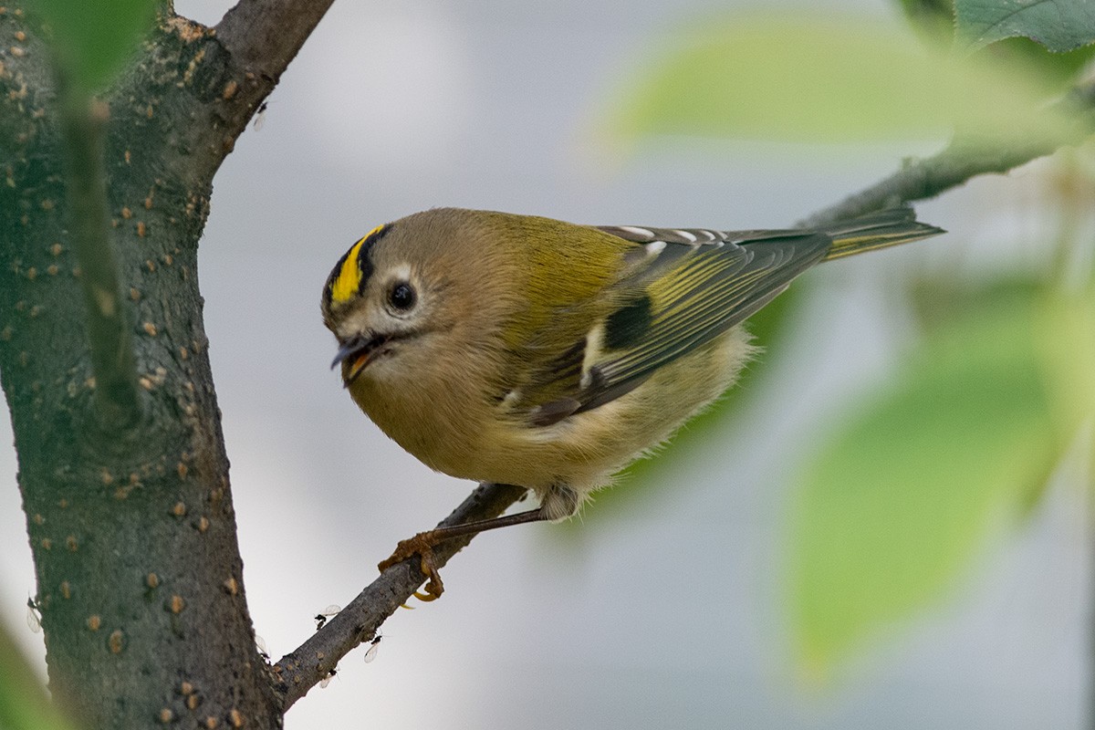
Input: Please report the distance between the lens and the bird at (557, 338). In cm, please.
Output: 23.0 centimetres
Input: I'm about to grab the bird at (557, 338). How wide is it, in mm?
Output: 40 millimetres
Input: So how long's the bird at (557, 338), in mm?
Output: 86 millimetres
